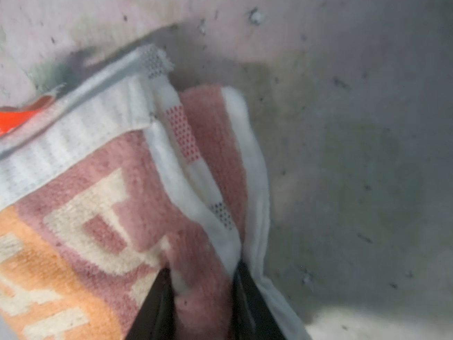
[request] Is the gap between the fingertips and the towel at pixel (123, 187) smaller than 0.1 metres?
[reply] yes
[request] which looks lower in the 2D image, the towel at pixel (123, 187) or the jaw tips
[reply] the jaw tips
